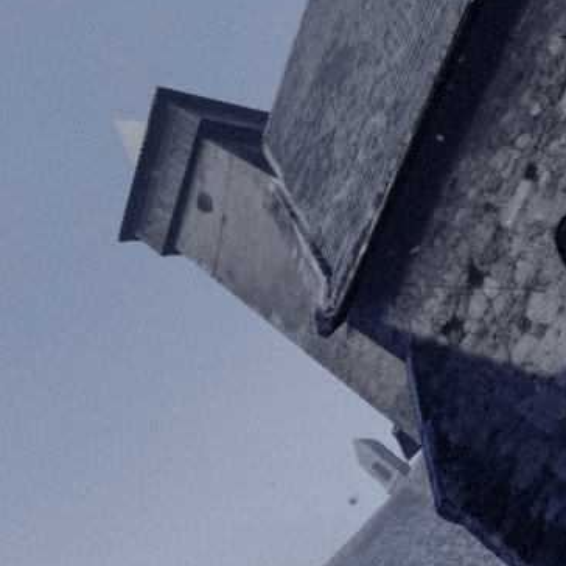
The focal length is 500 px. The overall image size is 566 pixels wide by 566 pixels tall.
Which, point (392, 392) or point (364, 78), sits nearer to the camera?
point (364, 78)

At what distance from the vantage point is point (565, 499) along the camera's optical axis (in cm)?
522

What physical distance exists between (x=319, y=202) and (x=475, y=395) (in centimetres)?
394

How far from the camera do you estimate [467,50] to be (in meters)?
5.57

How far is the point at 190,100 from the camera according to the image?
43.1 ft

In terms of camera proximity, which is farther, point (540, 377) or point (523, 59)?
point (540, 377)

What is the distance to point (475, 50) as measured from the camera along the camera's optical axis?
18.1ft

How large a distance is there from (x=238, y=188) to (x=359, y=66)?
4546mm

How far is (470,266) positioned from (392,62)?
308cm

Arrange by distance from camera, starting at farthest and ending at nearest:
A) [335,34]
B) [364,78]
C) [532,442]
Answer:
[335,34], [364,78], [532,442]

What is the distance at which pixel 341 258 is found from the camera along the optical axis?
22.6 ft

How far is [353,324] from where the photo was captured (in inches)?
278

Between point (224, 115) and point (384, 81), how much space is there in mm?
7902

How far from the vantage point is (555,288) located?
17.7ft

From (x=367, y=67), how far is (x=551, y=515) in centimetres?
623

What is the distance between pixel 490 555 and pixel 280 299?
18.3 meters

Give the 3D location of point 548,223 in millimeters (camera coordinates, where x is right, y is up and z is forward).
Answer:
(2836, 670, 5347)

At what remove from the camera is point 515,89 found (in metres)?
5.33

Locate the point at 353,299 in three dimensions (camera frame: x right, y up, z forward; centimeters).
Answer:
(98, -19, 697)

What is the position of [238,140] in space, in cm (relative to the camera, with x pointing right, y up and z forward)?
(-120, 390, 1311)

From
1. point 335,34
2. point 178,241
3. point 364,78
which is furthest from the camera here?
point 178,241

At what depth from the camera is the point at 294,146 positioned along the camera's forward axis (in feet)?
33.7
